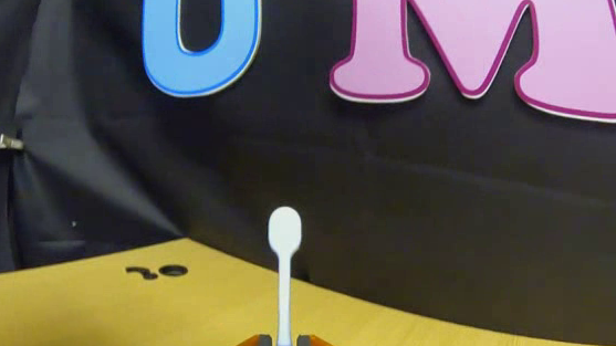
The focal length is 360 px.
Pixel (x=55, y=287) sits 17 inches from the camera.
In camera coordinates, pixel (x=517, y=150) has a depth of 13 inches.
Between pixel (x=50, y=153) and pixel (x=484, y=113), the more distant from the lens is pixel (x=50, y=153).
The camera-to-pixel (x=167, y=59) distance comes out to 22 inches.
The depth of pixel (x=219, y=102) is 20 inches.
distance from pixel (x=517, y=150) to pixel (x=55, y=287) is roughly 26 inches
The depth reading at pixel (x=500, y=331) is 14 inches.
